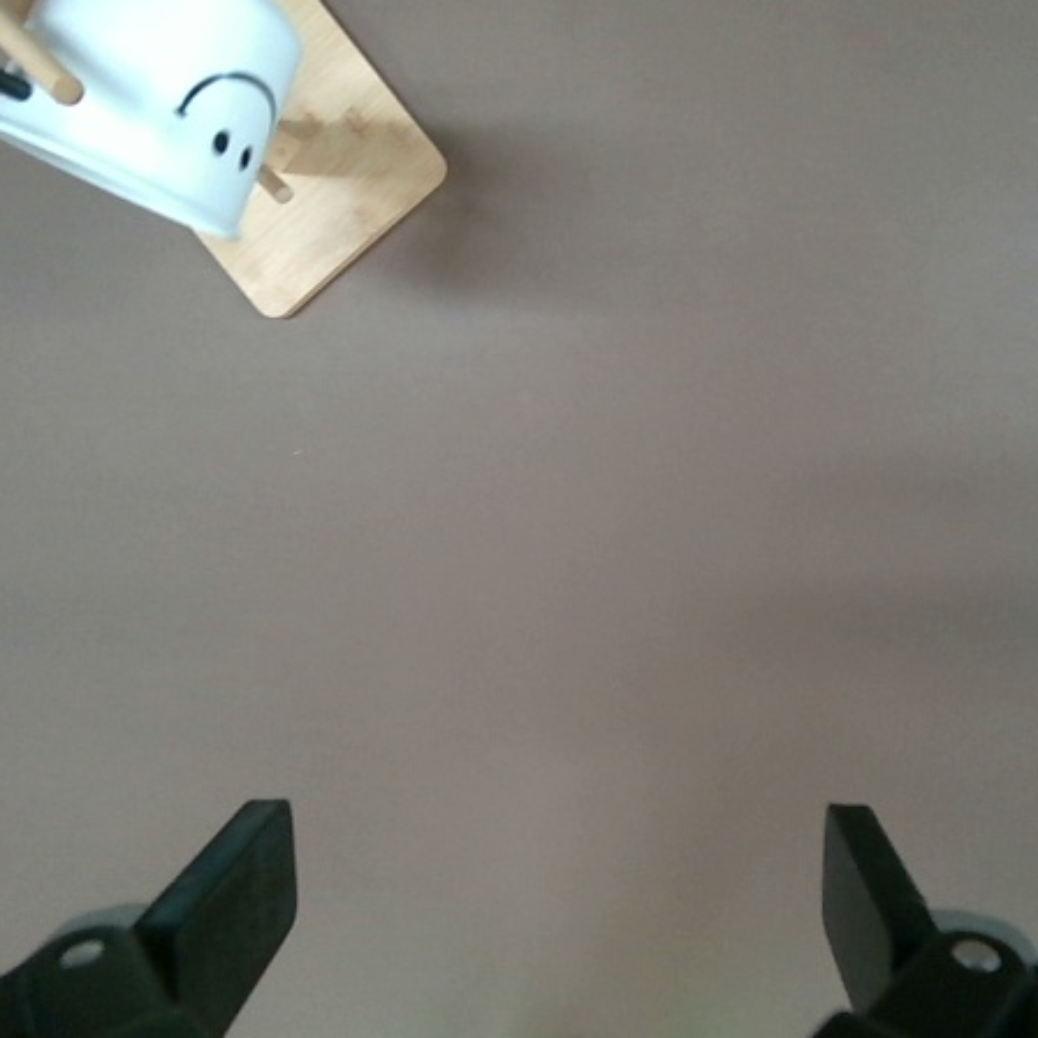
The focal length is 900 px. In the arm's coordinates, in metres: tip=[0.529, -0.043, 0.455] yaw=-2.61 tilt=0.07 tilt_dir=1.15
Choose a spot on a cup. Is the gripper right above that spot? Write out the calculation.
Cup: pixel (184, 56)
Where the gripper would land: (639, 517)
Offset right in the image ~ -0.148 m
Offset up in the image ~ 0.206 m
Image right, in the arm's axes = (cos(yaw), sin(yaw)) = (cos(-2.61), sin(-2.61)) = (-0.862, -0.507)
Image up, in the arm's axes = (-sin(yaw), cos(yaw)) = (0.507, -0.862)
Move = offset right * image right + offset up * image up = -0.148 * (-0.862, -0.507) + 0.206 * (0.507, -0.862) = (0.232, -0.103) m
Target = tip + move = (0.529, -0.043) + (0.232, -0.103) = (0.761, -0.146) m
Length of the move = sqrt(0.232**2 + (-0.103)**2) = 0.254 m
Lined up (within 0.02 m)? 0.254 >= 0.02, so no
